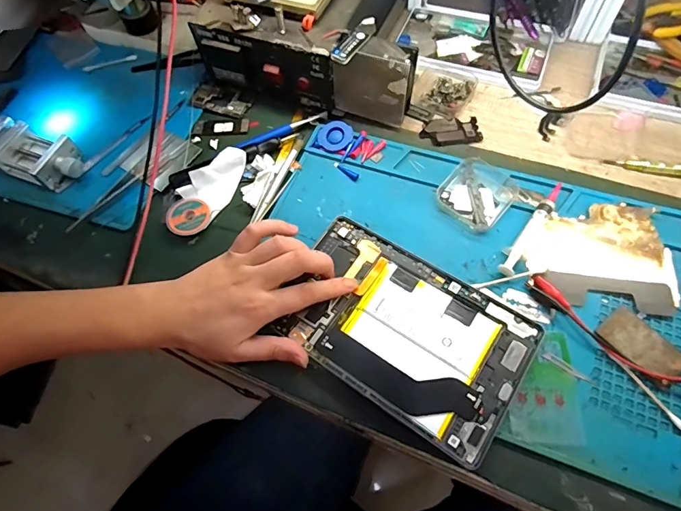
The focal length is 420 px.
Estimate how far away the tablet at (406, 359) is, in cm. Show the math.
Endpoints: (314, 247), (527, 369)
True size ≈ 20.9 cm
Apparent size = √((527 − 314)² + (369 − 247)²) = 245 px
Distance from the camera = focal length × true size ÷ apparent size = 420 × 20.9 ÷ 245 = 35.8 cm
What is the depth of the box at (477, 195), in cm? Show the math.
Endpoints: (497, 168), (455, 218)
True size ≈ 6.3 cm
Apparent size = √((497 − 455)² + (218 − 168)²) = 65 px
Distance from the camera = focal length × true size ÷ apparent size = 420 × 6.3 ÷ 65 = 40.7 cm
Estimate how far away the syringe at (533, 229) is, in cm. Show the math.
Endpoints: (560, 183), (502, 275)
True size ≈ 10.0 cm
Apparent size = √((560 − 502)² + (275 − 183)²) = 109 px
Distance from the camera = focal length × true size ÷ apparent size = 420 × 10.0 ÷ 109 = 38.5 cm
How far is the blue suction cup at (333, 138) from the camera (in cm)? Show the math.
Endpoints: (315, 136), (353, 136)
True size ≈ 4.2 cm
Apparent size = 353 − 315 = 38 px
Distance from the camera = focal length × true size ÷ apparent size = 420 × 4.2 ÷ 38 = 46.4 cm
